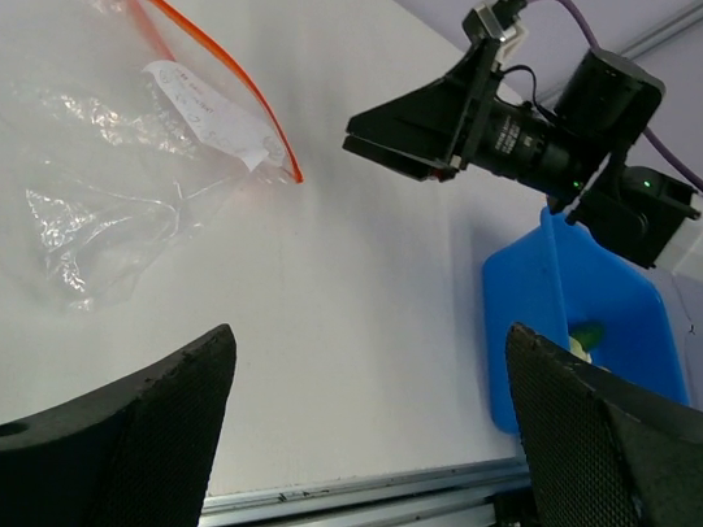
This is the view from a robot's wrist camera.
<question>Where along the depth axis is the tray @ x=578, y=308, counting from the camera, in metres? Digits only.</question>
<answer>0.860</answer>
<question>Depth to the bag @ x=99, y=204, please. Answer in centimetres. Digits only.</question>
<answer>39.1</answer>
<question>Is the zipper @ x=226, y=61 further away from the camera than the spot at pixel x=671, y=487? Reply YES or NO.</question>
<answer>YES.</answer>
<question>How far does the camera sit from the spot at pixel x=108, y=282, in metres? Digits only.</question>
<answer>0.376</answer>
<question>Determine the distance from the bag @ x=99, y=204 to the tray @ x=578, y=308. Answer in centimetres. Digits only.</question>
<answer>76.0</answer>
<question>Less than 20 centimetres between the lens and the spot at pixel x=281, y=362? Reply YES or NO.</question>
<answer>NO.</answer>
